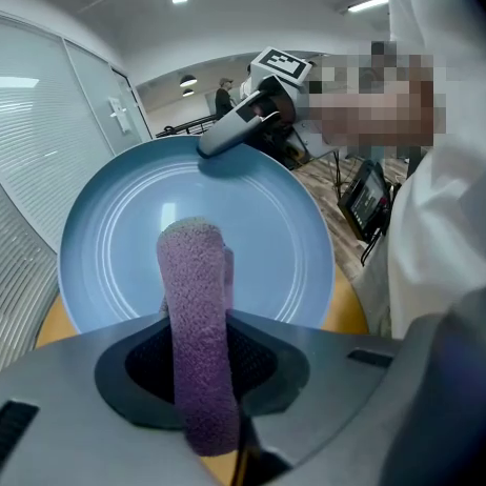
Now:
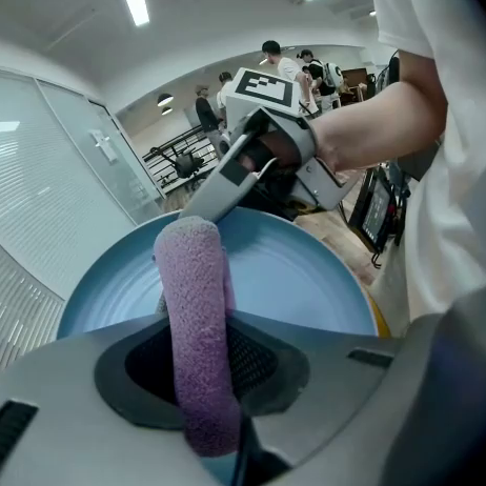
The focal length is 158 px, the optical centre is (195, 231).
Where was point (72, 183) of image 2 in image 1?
[83, 146]
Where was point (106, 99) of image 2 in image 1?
[129, 70]
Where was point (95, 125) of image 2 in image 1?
[114, 94]
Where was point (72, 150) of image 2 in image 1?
[88, 115]
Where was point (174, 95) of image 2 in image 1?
[198, 78]
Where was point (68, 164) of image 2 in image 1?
[83, 128]
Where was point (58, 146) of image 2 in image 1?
[75, 109]
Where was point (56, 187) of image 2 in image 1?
[67, 147]
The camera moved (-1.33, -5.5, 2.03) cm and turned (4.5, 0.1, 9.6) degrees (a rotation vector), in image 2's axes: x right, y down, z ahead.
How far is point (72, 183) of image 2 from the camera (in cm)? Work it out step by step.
In image 1: (83, 146)
Lens distortion: too large to triangulate
Depth ~ 97.3 cm
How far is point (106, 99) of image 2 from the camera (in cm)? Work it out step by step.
In image 1: (129, 70)
Lens distortion: too large to triangulate
Depth ~ 236.2 cm
